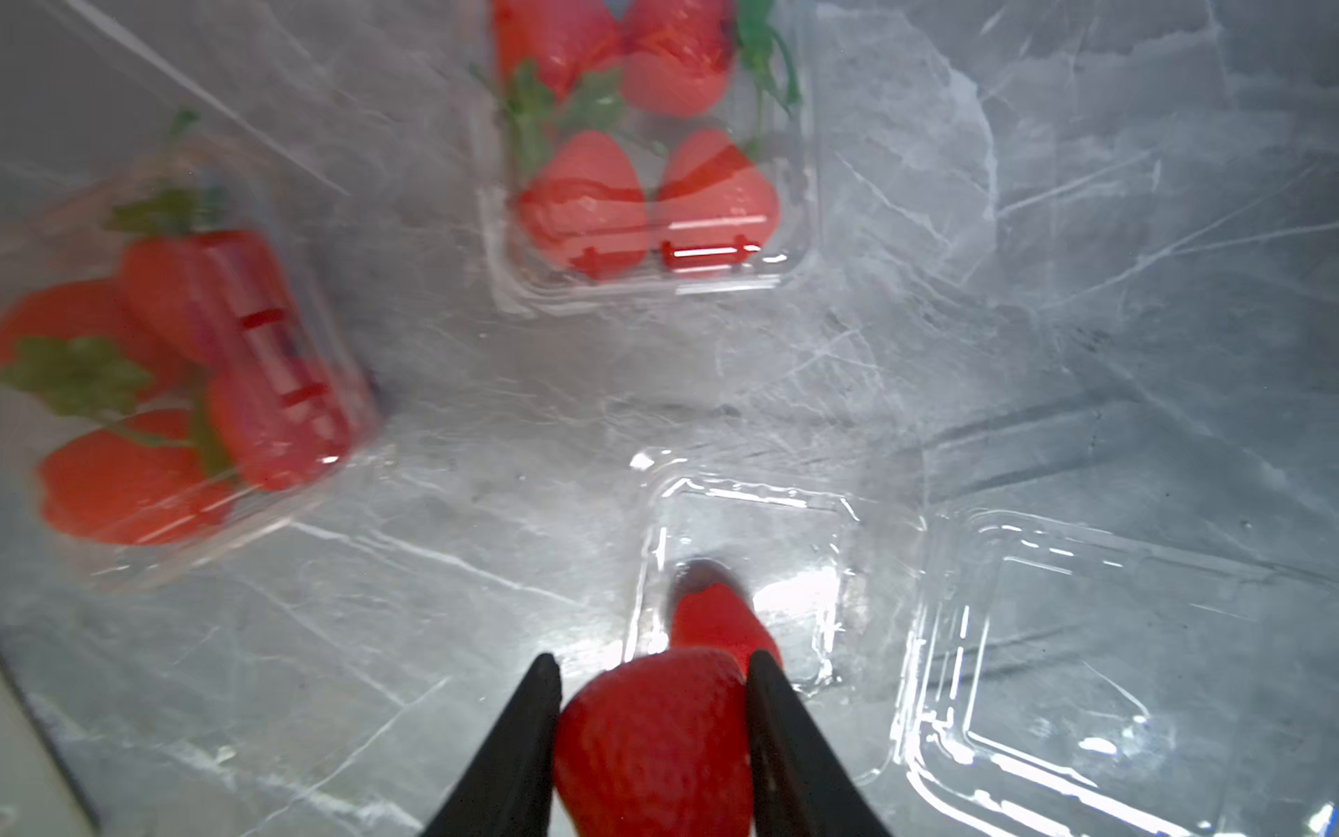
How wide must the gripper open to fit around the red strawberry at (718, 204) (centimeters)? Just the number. 3.9
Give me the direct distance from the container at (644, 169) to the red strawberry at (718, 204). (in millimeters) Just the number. 24
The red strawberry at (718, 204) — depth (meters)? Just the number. 0.142
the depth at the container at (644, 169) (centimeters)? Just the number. 14.0
